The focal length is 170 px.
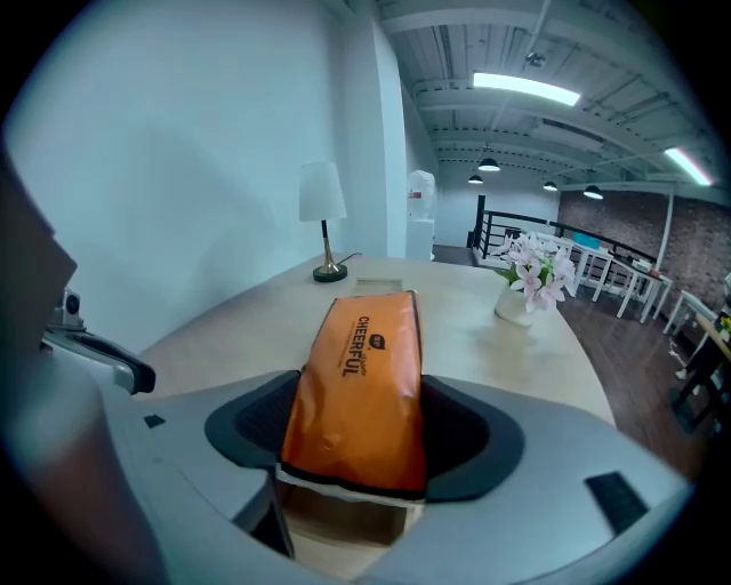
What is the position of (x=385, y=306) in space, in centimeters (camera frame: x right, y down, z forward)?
(1.5, 1.1, 11.6)

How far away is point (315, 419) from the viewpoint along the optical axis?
0.232 ft

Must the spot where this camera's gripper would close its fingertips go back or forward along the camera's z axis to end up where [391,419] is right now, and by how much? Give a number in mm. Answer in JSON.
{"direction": "back", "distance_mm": 39}

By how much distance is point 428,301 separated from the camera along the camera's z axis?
443mm

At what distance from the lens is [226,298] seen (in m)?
0.513

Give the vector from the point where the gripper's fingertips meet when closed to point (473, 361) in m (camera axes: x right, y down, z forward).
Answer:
(0.199, 0.072, 0.152)

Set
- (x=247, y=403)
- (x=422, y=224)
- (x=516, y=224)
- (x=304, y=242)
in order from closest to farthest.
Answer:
(x=247, y=403), (x=304, y=242), (x=422, y=224), (x=516, y=224)

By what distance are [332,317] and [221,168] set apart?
2.182 ft

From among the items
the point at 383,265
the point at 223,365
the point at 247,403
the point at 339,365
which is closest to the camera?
the point at 247,403

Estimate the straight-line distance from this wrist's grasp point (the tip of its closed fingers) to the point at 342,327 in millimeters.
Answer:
30

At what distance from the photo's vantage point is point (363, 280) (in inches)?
16.64

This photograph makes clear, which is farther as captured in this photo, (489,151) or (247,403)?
(489,151)

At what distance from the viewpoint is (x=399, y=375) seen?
78 mm

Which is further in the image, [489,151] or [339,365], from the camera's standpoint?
[489,151]

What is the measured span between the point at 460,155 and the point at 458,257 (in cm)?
328.5

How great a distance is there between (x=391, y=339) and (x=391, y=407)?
0.120 ft

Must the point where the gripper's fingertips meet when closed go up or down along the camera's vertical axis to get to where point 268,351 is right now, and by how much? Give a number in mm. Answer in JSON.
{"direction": "down", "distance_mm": 71}

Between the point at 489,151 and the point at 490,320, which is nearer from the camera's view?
the point at 490,320

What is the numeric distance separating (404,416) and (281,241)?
2.520 feet

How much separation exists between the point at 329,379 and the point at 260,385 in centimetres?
3.4

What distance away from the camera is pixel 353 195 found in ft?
3.423

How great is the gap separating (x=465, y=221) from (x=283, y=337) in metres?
5.611

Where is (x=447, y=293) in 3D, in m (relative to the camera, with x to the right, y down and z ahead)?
(0.243, 0.009, 0.472)

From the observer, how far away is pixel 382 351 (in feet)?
0.298

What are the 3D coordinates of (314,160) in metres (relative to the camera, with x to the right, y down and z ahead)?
(-0.248, -0.656, 0.734)

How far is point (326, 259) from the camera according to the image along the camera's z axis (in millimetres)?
603

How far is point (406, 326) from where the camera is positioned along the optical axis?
0.103 m
